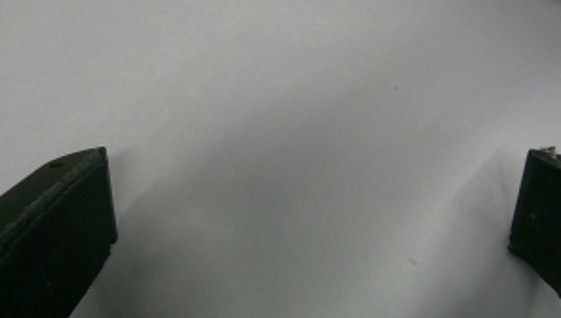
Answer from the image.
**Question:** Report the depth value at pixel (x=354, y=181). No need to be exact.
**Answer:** roughly 11 centimetres

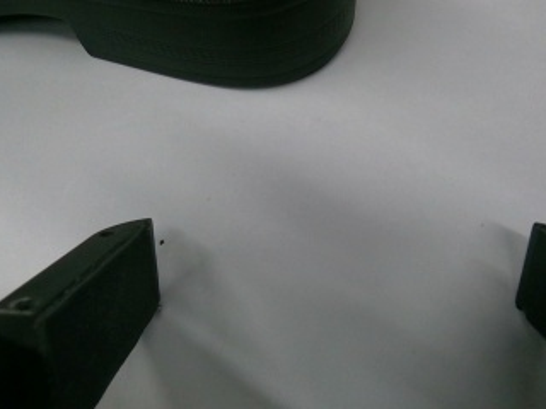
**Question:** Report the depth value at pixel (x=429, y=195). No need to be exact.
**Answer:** roughly 12 centimetres

